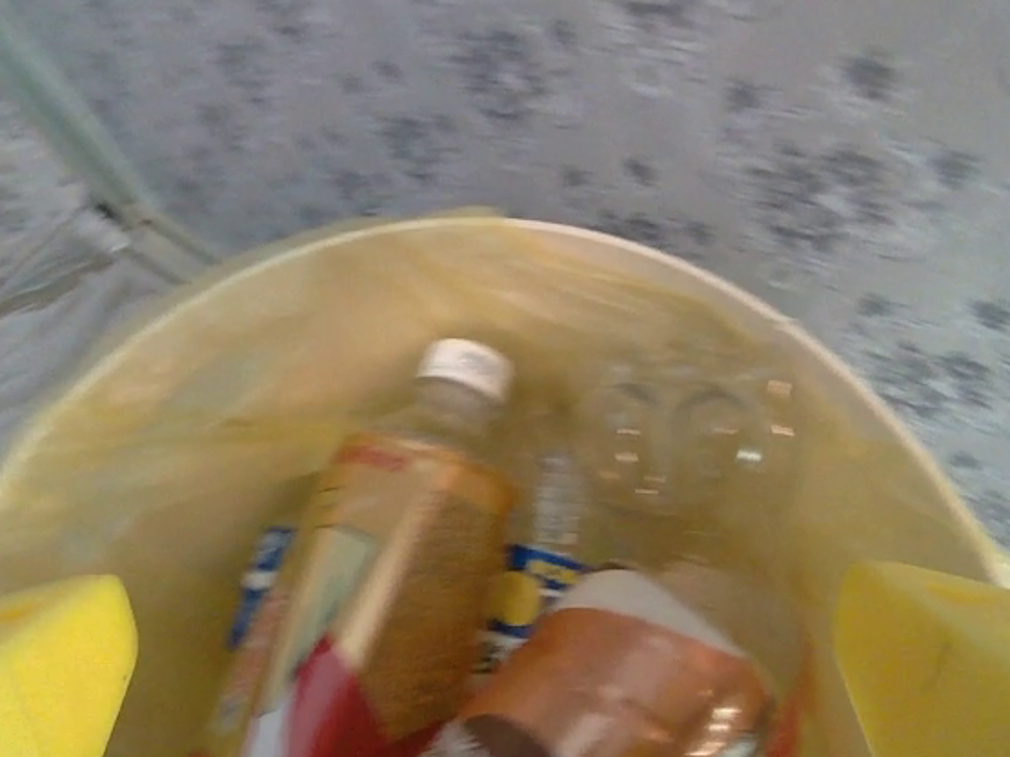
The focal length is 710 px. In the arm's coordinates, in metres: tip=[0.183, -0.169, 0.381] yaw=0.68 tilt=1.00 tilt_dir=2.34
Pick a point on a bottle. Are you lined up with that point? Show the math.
Bottle: pixel (364, 637)
Spot straight below the gripper: (529, 670)
Offset right in the image ≈ -0.044 m
Offset up in the image ≈ 0.010 m
Image right, in the arm's axes = (cos(yaw), sin(yaw)) = (cos(0.68), sin(0.68)) = (0.778, 0.629)
Image up, in the arm's axes = (-sin(yaw), cos(yaw)) = (-0.629, 0.778)
Move = offset right × image right + offset up × image up = -0.044 × (0.778, 0.629) + 0.010 × (-0.629, 0.778) = (-0.041, -0.020) m
Goal = tip + move = (0.183, -0.169) + (-0.041, -0.020) = (0.142, -0.189) m
Distance to move = √((-0.041)² + (-0.020)²) = 0.046 m
Lined up (within 0.02 m)? 0.046 ≥ 0.02, so no
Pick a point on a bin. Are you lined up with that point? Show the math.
Bin: pixel (874, 497)
Spot straight below the gripper: (529, 670)
Offset right in the image ≈ 0.089 m
Offset up in the image ≈ 0.039 m
Image right, in the arm's axes = (cos(yaw), sin(yaw)) = (cos(0.68), sin(0.68)) = (0.778, 0.629)
Image up, in the arm's axes = (-sin(yaw), cos(yaw)) = (-0.629, 0.778)
Move = offset right × image right + offset up × image up = 0.089 × (0.778, 0.629) + 0.039 × (-0.629, 0.778) = (0.045, 0.086) m
Goal = tip + move = (0.183, -0.169) + (0.045, 0.086) = (0.228, -0.083) m
Distance to move = √(0.045² + 0.086²) = 0.097 m
Lined up (within 0.02 m)? 0.097 ≥ 0.02, so no
